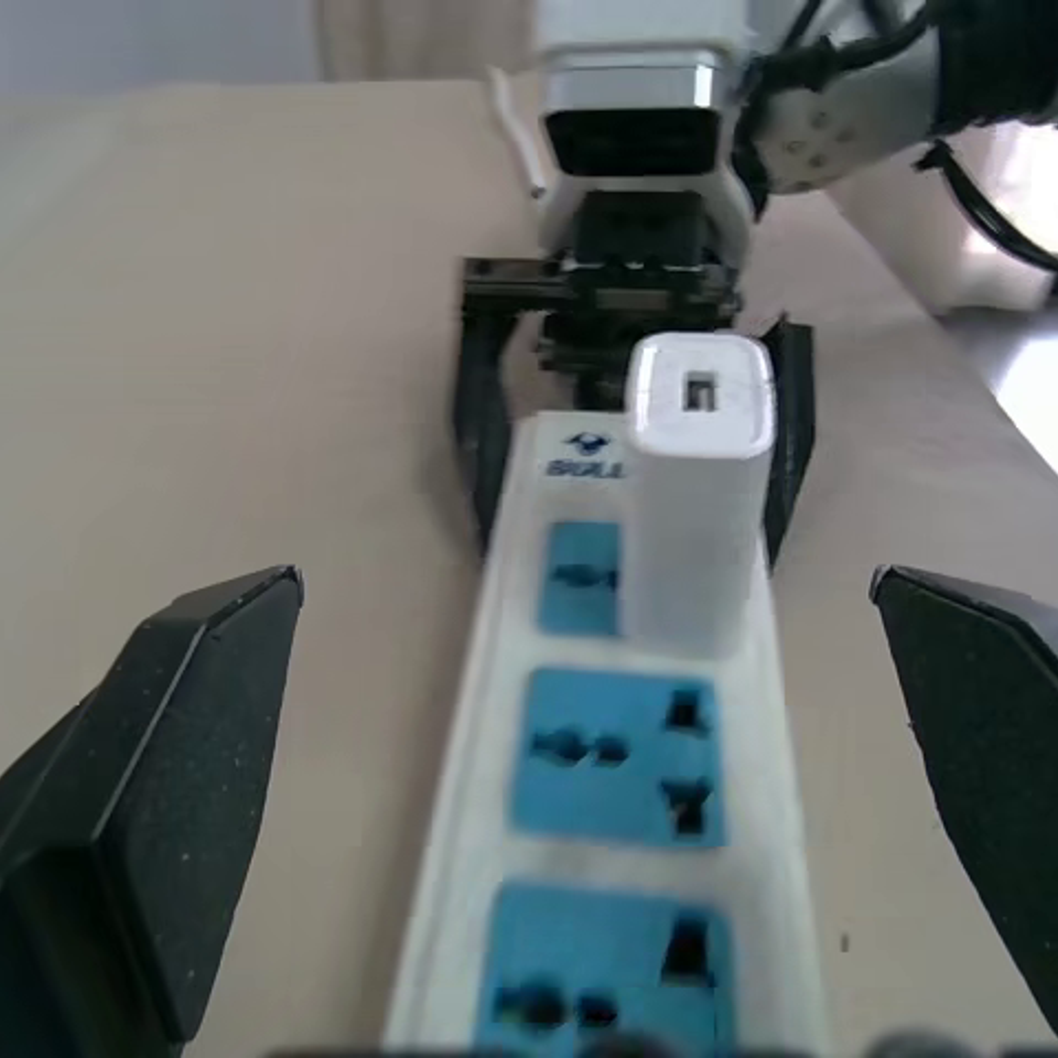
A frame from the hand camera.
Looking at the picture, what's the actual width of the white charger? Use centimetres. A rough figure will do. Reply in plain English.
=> Width-wise, the white charger comes in at 2 centimetres.
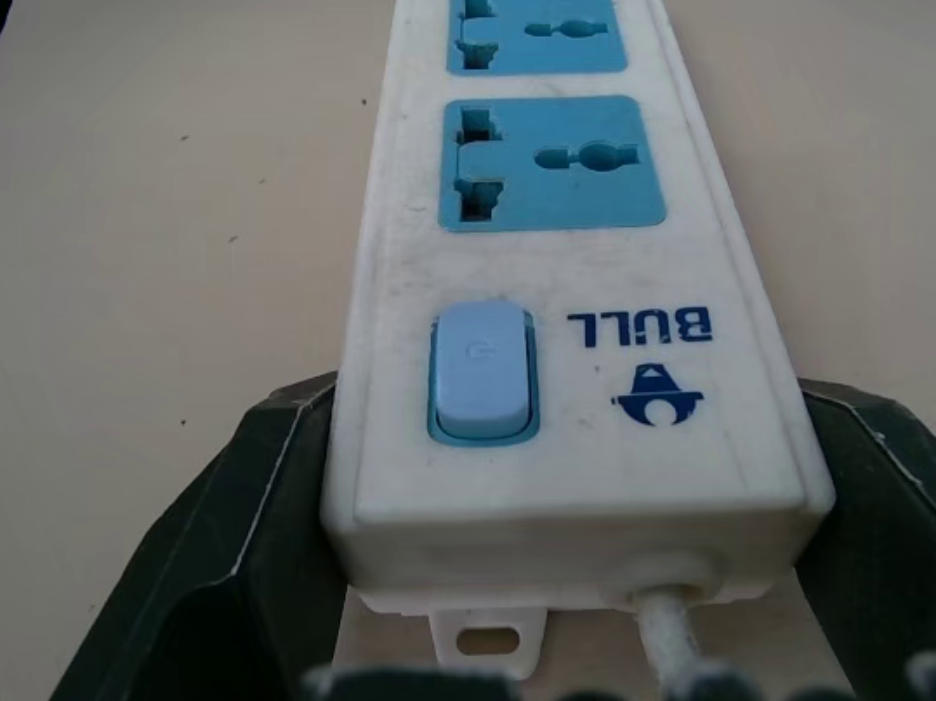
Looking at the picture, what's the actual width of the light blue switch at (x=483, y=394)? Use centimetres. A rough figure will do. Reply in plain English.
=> Width-wise, the light blue switch at (x=483, y=394) comes in at 1 centimetre.
